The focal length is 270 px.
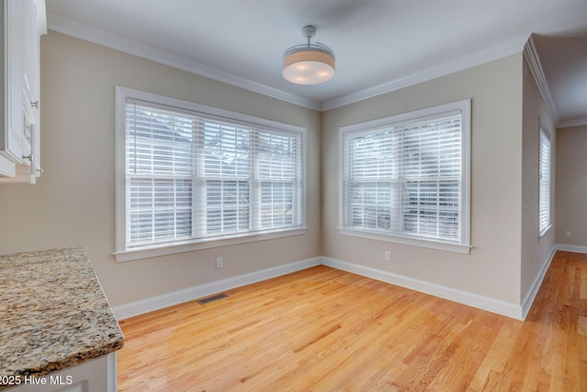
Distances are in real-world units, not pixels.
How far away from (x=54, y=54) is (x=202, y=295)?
2.75 meters

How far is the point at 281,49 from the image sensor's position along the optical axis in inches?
113

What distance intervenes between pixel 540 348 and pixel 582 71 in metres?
3.29

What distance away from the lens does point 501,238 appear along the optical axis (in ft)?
9.47

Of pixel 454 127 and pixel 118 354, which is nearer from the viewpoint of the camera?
pixel 118 354

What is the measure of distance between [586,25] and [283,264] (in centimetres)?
409

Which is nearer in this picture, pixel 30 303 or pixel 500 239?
pixel 30 303

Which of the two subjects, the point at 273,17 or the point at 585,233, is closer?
the point at 273,17

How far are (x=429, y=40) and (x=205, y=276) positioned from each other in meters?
3.52

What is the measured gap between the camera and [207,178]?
331 cm

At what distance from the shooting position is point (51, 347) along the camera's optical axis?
755 mm

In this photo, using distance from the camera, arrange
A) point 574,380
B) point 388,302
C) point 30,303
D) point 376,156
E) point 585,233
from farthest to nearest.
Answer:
point 585,233 > point 376,156 > point 388,302 > point 574,380 > point 30,303

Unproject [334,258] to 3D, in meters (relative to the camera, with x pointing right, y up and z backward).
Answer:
(0.68, -1.03, -4.55)

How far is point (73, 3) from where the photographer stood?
2164 mm

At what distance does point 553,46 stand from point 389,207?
236cm

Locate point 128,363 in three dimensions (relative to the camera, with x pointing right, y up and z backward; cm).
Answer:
(-122, -124, -202)

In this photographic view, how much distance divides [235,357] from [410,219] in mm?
2664

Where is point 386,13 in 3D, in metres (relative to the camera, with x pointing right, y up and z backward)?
(0.78, 1.52, -2.30)

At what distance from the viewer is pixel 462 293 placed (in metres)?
3.15

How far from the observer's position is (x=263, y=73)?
346 centimetres

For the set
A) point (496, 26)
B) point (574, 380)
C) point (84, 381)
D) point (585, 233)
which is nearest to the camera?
point (84, 381)

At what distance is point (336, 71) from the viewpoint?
3.41 m

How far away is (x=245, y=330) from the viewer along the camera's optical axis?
8.29 feet
